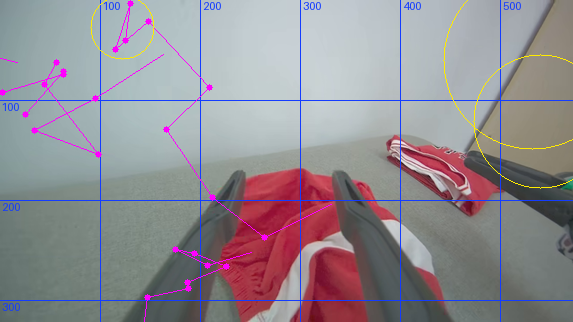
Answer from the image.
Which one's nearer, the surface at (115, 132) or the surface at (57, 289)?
surface at (57, 289)

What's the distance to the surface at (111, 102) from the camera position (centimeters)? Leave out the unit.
37.9

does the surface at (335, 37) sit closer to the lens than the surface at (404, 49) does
yes

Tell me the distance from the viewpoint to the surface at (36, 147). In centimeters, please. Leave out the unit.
35.6

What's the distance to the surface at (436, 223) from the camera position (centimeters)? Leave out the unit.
31.8

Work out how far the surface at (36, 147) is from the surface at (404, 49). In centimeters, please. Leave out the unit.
87.9

